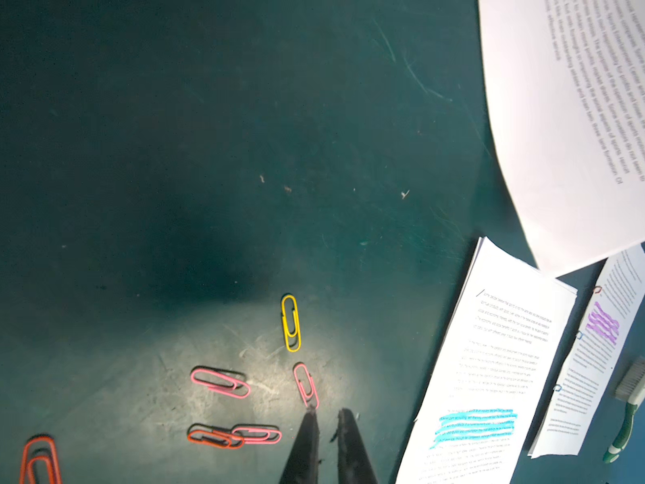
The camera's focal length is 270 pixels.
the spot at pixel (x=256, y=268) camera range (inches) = 5
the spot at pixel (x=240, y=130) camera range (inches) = 5
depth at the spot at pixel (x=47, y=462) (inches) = 4
